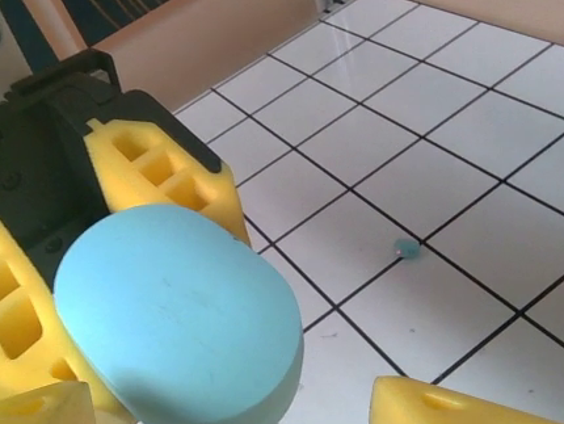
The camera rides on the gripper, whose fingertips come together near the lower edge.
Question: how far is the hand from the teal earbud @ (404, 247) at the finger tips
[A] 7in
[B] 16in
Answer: [B]

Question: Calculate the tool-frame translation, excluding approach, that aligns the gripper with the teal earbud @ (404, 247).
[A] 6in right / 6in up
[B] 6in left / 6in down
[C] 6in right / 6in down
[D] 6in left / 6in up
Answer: [C]

